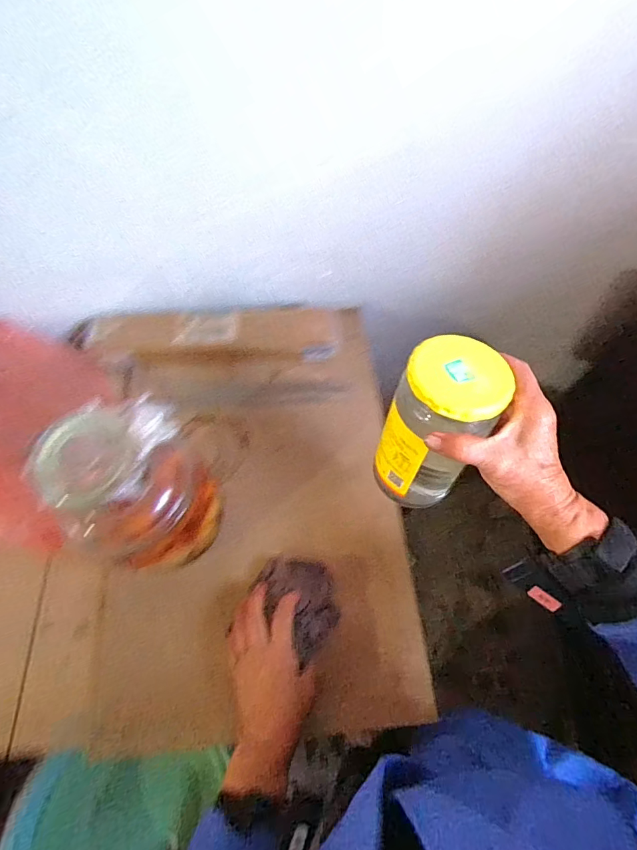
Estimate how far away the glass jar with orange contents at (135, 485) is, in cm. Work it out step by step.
Edges: (29, 484), (217, 484)
Real span: about 20.0 cm
Span in pixels = 217 - 29 = 188 px
Focal length: about 430 px
Distance from the camera = focal length * real span / span in pixels = 430 * 20.0 / 188 = 45.7 cm
